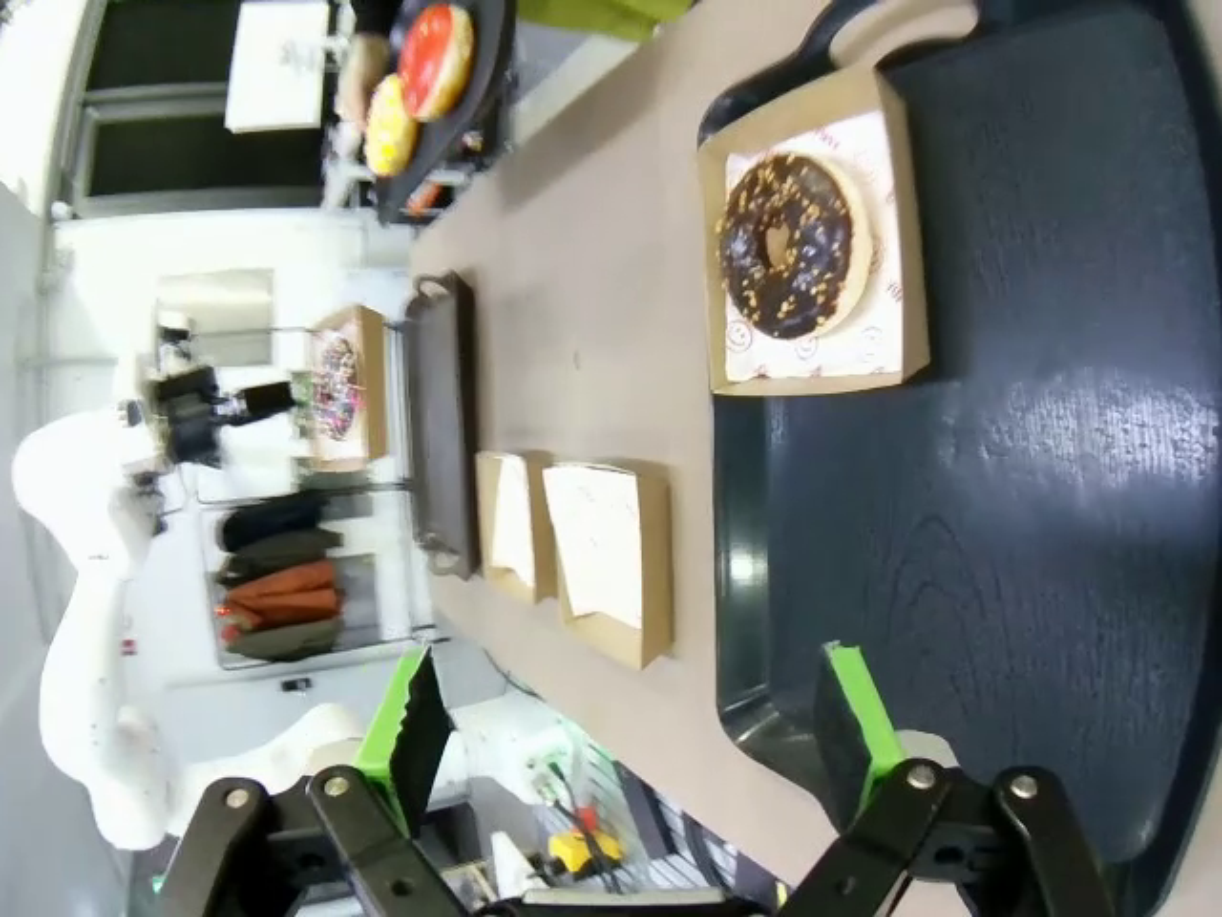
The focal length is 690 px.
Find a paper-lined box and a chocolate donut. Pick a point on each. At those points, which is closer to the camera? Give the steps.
Paper-lined box: pixel (608, 511), depth: about 54.6 cm
Chocolate donut: pixel (791, 234), depth: about 30.3 cm
Comparison: 30.3 < 54.6
Closer to the camera: chocolate donut
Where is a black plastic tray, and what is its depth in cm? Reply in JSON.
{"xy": [999, 520], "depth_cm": 26.3}
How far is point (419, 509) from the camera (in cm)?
106.6
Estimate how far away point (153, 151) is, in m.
3.195
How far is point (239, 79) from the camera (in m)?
2.303
